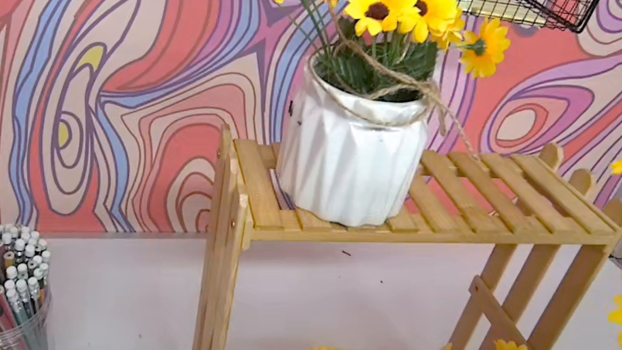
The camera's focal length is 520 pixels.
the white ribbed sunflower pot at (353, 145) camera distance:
12.1 in
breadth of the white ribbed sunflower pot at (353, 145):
3.4 in
